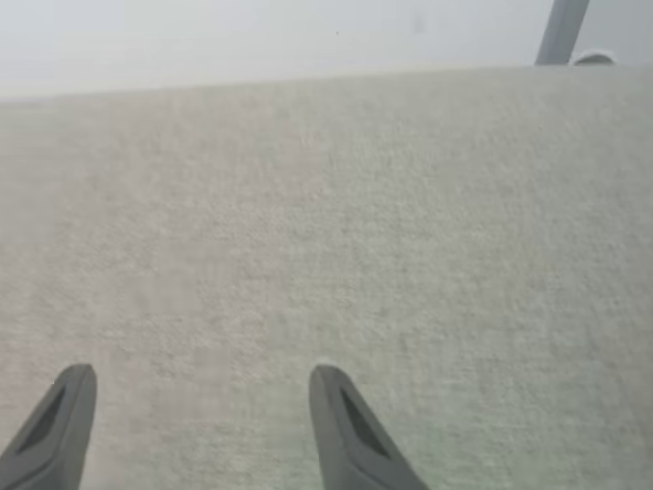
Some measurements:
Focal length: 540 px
Which of the two, point (313, 317) or point (226, 235), is further from the camera?
=> point (226, 235)
Between point (466, 458) and point (226, 235), how far is it? A rough figure will do.
=> 112 mm
What's the depth of point (333, 184) in this frame? A rough figure will do.
=> 240 mm
